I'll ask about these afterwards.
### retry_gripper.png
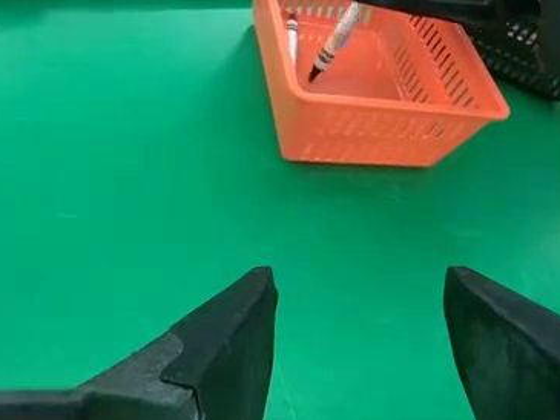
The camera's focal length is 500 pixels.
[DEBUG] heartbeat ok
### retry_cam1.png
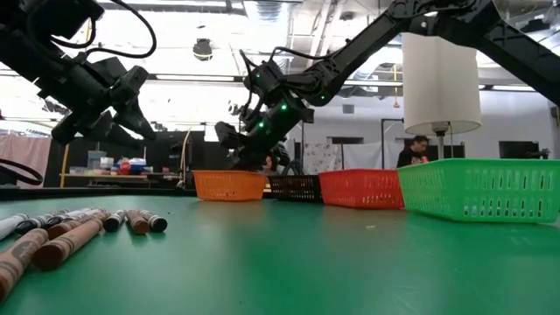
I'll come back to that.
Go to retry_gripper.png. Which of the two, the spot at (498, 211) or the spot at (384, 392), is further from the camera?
spot at (498, 211)
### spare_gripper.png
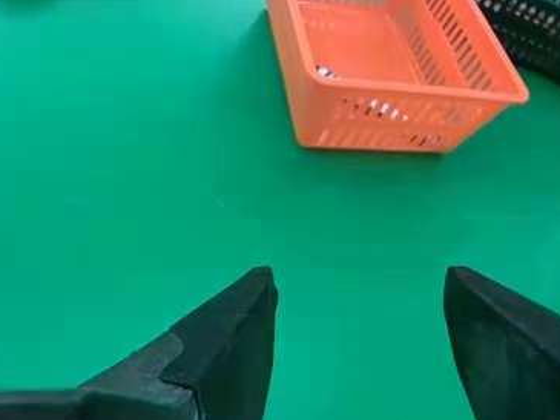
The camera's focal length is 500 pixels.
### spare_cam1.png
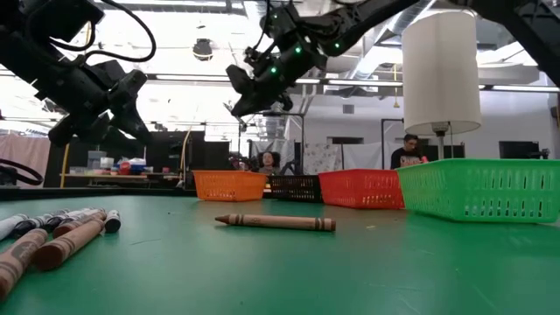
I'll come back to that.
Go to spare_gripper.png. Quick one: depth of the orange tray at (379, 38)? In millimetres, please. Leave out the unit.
322
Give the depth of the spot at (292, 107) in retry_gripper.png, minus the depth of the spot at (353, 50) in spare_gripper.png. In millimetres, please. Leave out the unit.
-82
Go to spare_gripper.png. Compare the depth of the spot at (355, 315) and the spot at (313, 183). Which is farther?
spot at (313, 183)
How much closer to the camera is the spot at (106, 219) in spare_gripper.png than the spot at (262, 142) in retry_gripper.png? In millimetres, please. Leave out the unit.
56
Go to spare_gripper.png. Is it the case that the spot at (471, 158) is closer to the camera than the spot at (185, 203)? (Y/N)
N
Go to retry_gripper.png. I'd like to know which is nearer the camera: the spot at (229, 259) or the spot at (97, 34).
spot at (229, 259)
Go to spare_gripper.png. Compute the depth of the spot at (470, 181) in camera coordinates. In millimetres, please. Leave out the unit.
273
